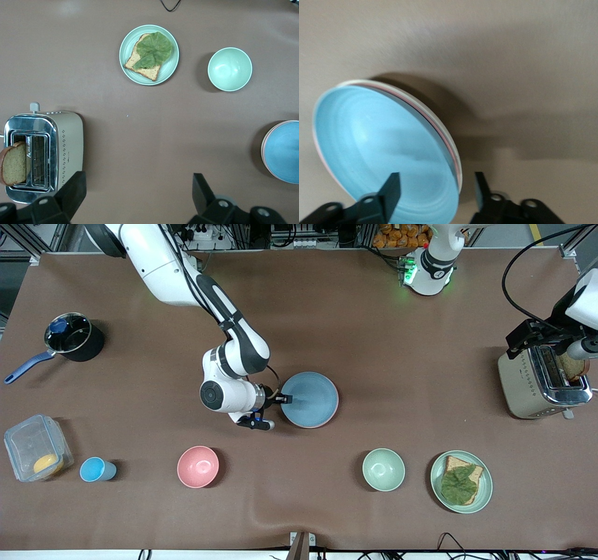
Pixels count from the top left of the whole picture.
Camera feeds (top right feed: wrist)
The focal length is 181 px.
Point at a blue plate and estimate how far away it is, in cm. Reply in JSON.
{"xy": [383, 149], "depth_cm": 20.5}
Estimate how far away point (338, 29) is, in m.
0.187
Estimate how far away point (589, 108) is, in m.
0.141
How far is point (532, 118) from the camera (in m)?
0.160
